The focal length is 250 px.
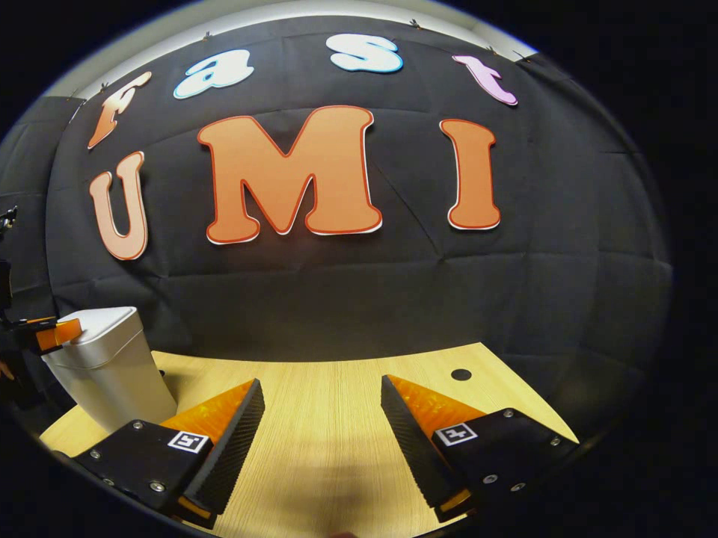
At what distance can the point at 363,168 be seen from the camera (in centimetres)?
45.5

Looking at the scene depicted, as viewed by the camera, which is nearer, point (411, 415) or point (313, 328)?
point (411, 415)

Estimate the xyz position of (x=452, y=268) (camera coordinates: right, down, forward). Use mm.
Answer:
(226, -2, 548)

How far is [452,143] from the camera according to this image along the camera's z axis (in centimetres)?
45.8

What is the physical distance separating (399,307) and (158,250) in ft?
2.066

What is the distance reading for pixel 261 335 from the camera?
55.2 cm

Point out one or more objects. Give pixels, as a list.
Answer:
- bin (112, 373)

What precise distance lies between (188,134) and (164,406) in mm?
714

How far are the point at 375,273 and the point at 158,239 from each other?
1.774ft

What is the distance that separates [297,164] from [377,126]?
0.654 ft

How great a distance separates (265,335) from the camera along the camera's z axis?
55.3 centimetres

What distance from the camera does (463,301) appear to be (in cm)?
58.3

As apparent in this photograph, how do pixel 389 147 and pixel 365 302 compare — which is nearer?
pixel 389 147

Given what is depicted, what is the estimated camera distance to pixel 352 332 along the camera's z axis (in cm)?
57.5

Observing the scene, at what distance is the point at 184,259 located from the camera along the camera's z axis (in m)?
0.461

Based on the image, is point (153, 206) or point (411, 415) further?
point (153, 206)

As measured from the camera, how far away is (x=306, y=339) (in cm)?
56.8

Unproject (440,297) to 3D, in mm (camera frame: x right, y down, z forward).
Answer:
(205, 78, 570)
